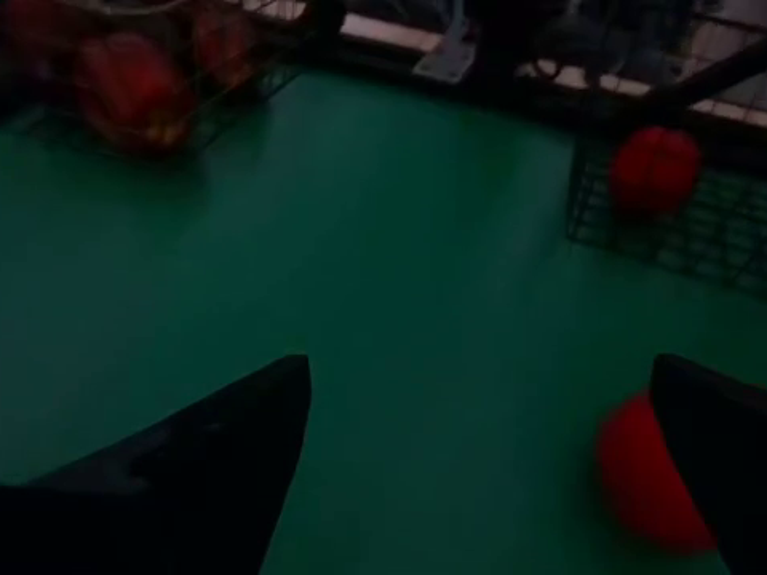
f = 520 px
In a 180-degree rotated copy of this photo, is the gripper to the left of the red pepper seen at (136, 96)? Yes.
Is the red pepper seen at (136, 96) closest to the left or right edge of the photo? Left.
